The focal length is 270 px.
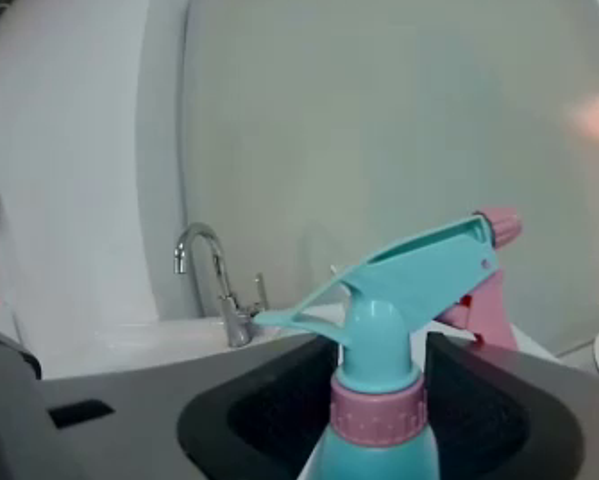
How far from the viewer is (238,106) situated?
2.547 ft

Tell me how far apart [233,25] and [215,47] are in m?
0.093

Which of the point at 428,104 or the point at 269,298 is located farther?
the point at 269,298

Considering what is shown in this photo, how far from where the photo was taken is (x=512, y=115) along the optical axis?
54.1cm

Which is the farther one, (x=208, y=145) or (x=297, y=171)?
(x=208, y=145)

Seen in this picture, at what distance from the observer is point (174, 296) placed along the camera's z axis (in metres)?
0.792

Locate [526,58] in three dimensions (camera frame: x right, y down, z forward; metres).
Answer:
(0.646, -0.548, 0.499)

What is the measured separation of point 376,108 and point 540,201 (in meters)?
0.546

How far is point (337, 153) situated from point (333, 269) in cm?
31.4

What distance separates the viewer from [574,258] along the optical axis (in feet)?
1.716

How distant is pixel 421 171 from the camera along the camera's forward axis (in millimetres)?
638

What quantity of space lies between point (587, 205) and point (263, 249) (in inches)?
38.49

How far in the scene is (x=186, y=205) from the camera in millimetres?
853

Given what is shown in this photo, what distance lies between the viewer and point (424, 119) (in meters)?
0.620

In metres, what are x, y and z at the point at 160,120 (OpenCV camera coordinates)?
(-0.440, -0.339, 0.783)

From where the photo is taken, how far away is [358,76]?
0.662m

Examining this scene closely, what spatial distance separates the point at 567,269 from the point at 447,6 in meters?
0.911

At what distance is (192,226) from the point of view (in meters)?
0.498

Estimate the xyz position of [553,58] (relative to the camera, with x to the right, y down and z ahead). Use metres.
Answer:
(0.748, -0.564, 0.467)

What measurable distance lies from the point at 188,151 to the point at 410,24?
78.3cm
